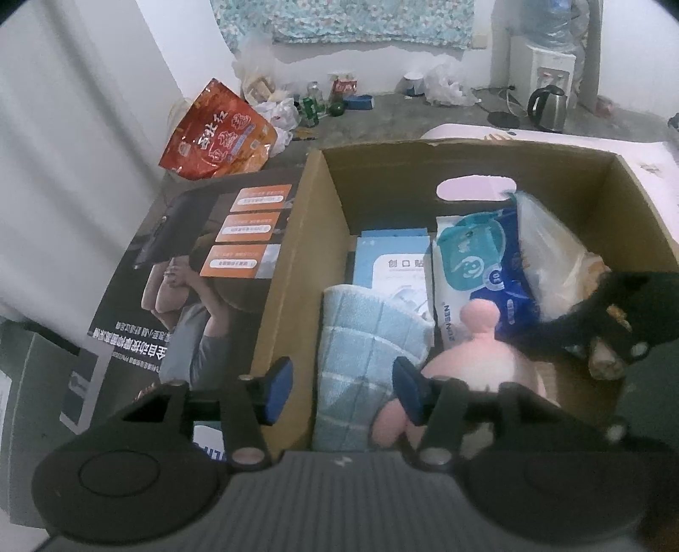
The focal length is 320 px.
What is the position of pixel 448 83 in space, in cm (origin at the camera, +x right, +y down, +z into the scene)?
(51.5, -100.1, 122.8)

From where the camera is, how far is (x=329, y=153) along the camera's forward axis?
0.26m

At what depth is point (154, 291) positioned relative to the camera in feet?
1.42

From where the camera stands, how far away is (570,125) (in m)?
1.05

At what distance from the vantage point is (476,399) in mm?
85

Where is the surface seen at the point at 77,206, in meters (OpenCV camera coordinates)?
(-0.875, -0.282, 0.753)

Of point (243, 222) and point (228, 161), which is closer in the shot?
point (243, 222)

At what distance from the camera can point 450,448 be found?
0.06 meters

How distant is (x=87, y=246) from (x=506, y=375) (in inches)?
45.81

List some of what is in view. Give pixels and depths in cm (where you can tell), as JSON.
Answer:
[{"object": "red snack bag", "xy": [217, 132], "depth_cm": 102.8}, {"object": "pale blue flat pack", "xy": [391, 263], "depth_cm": 28.0}, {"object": "cardboard box", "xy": [293, 238], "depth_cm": 20.5}, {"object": "kettle", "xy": [548, 106], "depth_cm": 96.6}, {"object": "plush", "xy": [480, 357]}, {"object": "blue wipes pack", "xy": [480, 272], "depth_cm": 22.4}]

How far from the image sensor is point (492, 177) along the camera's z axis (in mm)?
247

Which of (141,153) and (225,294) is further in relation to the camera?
(141,153)

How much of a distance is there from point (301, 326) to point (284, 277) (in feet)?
0.11

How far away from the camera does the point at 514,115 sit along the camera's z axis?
1.13 meters

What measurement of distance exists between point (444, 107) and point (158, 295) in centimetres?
139.0

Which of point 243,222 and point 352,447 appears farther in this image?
point 243,222

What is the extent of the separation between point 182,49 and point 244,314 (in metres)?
1.15

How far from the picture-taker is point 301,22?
1.04 meters
